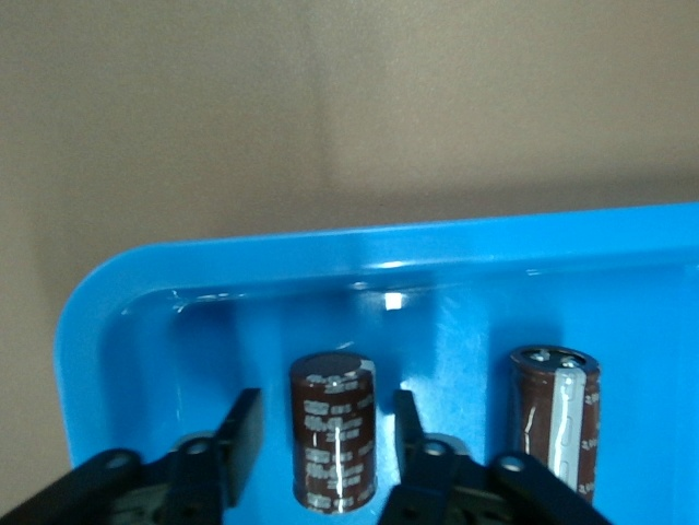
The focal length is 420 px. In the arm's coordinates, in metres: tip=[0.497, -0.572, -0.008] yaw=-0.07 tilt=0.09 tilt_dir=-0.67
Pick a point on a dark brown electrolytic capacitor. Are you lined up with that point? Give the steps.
Dark brown electrolytic capacitor: at (333, 407)
Where the gripper would land: (326, 427)
Offset right in the image ≈ 0.002 m
Offset up in the image ≈ 0.023 m
Image right, in the arm's axes = (cos(yaw), sin(yaw)) = (cos(-0.07), sin(-0.07)) = (0.998, -0.070)
Image up, in the arm's axes = (-sin(yaw), cos(yaw)) = (0.070, 0.998)
Move = offset right · image right + offset up · image up = 0.002 · (0.998, -0.070) + 0.023 · (0.070, 0.998) = (0.004, 0.023) m
Target = tip + move = (0.497, -0.572) + (0.004, 0.023) = (0.501, -0.549) m
Length of the move = √(0.004² + 0.023²) = 0.023 m
Lined up (within 0.02 m)? 0.023 ≥ 0.02, so no
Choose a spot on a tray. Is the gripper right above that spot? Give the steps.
Tray: at (178, 325)
Where the gripper would land: (326, 427)
Offset right in the image ≈ -0.052 m
Offset up in the image ≈ 0.043 m
Image right, in the arm's axes = (cos(yaw), sin(yaw)) = (cos(-0.07), sin(-0.07)) = (0.998, -0.070)
Image up, in the arm's axes = (-sin(yaw), cos(yaw)) = (0.070, 0.998)
Move = offset right · image right + offset up · image up = -0.052 · (0.998, -0.070) + 0.043 · (0.070, 0.998) = (-0.049, 0.047) m
Target = tip + move = (0.497, -0.572) + (-0.049, 0.047) = (0.448, -0.525) m
Length of the move = √((-0.049)² + 0.047²) = 0.068 m
Lined up (within 0.02 m)? 0.068 ≥ 0.02, so no
